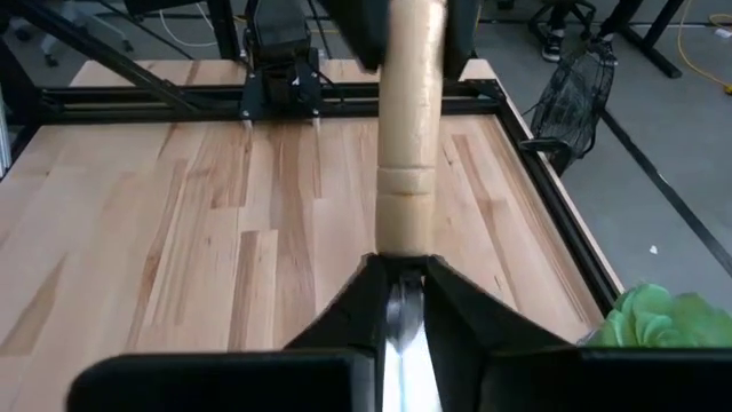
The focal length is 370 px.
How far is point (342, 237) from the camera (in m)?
0.458
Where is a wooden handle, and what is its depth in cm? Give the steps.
Pixel: (410, 86)
Edges: (378, 125), (437, 129)
Size in the image = sqrt((437 - 378)^2 + (129 - 125)^2) = 59 px
Real size: about 1.6 cm
Depth = focal length * real size / size in the image = 370 * 1.6 / 59 = 10.0 cm
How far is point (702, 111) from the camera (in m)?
2.183
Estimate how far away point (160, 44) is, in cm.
221.9
